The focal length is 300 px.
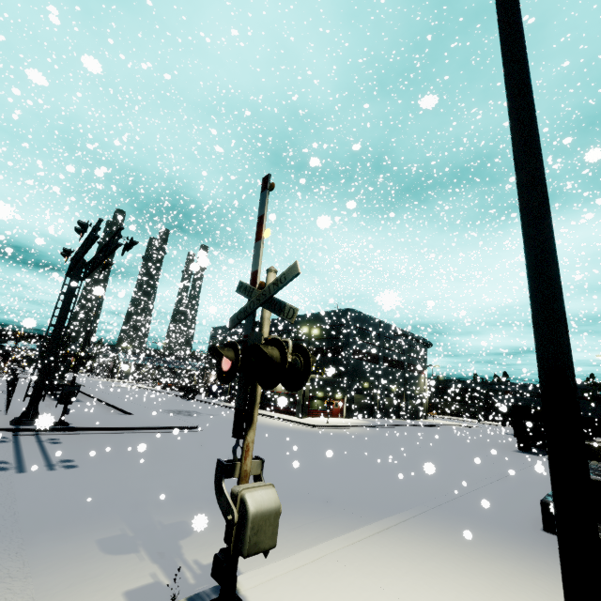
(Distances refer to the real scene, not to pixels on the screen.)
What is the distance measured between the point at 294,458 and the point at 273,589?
35.5 ft

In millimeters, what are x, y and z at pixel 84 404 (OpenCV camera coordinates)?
(-21159, 10144, 29375)

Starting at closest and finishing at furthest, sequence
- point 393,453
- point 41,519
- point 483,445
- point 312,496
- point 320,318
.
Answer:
point 41,519 < point 312,496 < point 393,453 < point 483,445 < point 320,318

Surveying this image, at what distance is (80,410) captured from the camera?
24.9 metres

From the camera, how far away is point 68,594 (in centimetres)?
466

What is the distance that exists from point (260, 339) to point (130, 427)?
17035 millimetres

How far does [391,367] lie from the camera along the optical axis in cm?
4903

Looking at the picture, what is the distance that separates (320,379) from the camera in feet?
122

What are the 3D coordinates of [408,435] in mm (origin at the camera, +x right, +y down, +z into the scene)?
(10969, 13628, 30391)

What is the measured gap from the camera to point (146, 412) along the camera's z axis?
24438 mm

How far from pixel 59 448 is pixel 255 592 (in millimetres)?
12348

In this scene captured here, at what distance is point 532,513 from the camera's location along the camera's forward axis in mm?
9930

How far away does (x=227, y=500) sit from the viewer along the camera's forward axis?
13.6 feet

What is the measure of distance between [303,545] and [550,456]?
6.93 m

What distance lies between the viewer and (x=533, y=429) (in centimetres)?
3269

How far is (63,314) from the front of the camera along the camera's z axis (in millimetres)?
16641

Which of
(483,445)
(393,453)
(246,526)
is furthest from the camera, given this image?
(483,445)

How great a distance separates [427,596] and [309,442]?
15.8 metres

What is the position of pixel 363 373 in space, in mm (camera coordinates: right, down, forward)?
(9196, 10558, 43594)

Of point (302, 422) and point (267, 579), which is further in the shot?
point (302, 422)

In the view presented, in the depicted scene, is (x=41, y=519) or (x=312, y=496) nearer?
(x=41, y=519)

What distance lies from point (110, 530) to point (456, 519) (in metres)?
9.02
